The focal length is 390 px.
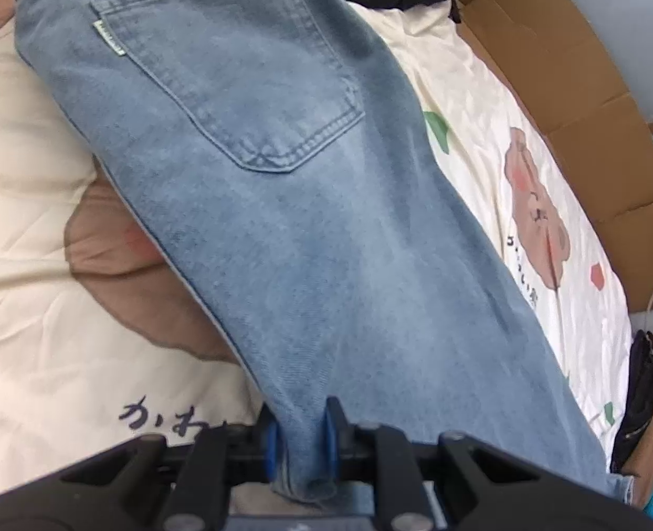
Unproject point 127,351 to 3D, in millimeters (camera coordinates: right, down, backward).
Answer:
(-98, 40, -171)

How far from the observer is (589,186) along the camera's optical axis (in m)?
0.612

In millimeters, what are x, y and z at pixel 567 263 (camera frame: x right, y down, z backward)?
(355, -14, -496)

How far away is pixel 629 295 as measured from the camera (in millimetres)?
632

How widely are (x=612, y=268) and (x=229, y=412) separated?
78.4 cm

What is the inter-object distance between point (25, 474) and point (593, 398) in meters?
0.655

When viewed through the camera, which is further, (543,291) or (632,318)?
(632,318)

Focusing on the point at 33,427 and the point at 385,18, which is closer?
the point at 33,427

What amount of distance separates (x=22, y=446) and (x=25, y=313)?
6.4 centimetres

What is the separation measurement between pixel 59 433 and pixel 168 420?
0.057 metres

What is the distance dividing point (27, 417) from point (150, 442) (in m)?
0.112

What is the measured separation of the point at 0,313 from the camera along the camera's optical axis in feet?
0.450

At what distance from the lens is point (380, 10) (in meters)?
0.375

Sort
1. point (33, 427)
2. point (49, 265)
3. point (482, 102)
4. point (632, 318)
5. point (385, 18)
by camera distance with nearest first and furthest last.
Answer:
point (33, 427) < point (49, 265) < point (385, 18) < point (482, 102) < point (632, 318)

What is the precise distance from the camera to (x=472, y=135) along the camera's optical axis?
0.417m

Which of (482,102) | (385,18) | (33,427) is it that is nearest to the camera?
(33,427)

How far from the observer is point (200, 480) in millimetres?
66

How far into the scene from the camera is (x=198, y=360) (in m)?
0.189

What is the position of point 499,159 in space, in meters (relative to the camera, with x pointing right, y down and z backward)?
(0.212, -0.134, -0.435)

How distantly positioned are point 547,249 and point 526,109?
33.2cm

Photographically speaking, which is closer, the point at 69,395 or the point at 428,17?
the point at 69,395

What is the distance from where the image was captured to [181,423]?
0.175 metres

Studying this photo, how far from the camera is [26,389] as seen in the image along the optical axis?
0.446 ft
